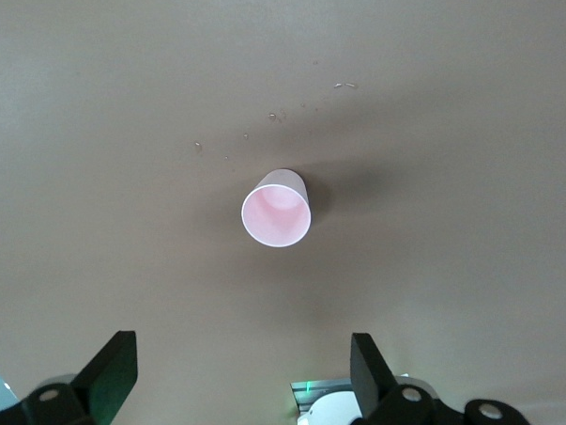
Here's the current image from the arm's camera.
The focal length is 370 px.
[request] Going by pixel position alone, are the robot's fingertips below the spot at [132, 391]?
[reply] No.
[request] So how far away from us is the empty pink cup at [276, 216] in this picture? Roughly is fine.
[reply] Approximately 457 mm.
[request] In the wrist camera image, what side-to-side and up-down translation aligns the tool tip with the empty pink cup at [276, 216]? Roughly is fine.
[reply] Right by 20 mm, up by 20 mm.
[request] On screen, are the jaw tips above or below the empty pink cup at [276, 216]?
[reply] Below.
